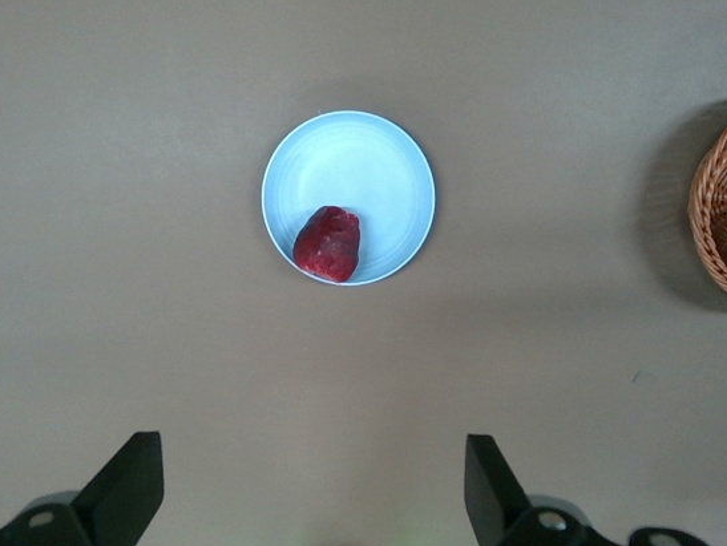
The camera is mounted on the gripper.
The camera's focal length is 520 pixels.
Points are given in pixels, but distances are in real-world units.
line length point (x=184, y=288) to point (x=487, y=328)	0.381 m
distance from camera to point (x=398, y=172)	0.602 m
depth reading for point (x=133, y=36)	0.584 m
